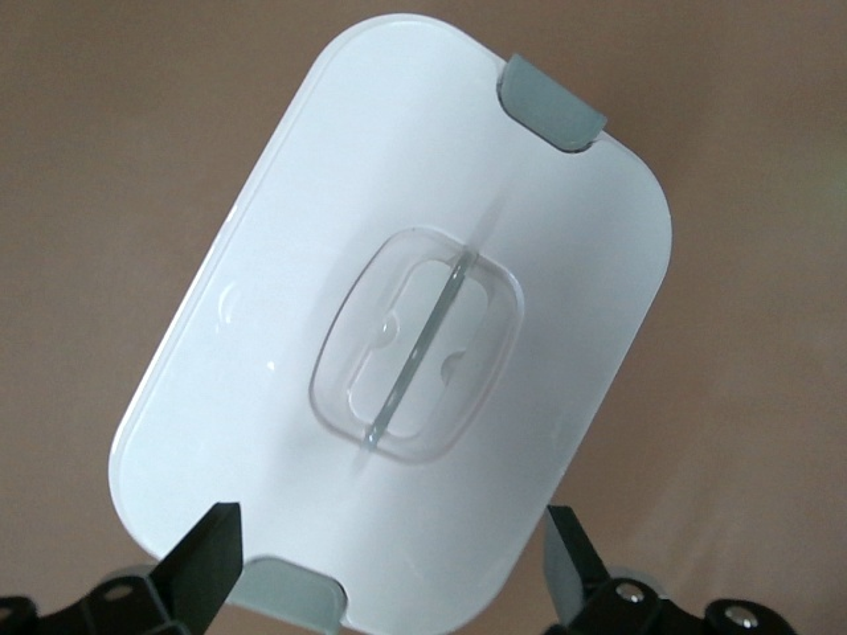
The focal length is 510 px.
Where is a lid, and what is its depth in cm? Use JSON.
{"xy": [265, 357], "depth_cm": 27.4}
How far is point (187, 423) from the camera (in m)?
0.269
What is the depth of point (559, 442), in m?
0.317
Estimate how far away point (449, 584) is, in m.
0.309
